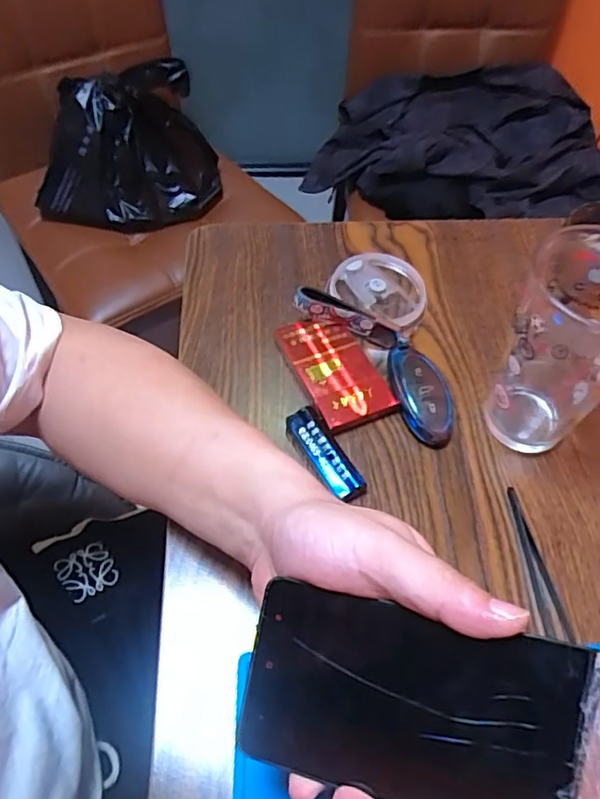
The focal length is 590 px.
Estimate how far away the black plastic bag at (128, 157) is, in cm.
92.6
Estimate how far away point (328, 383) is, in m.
0.446
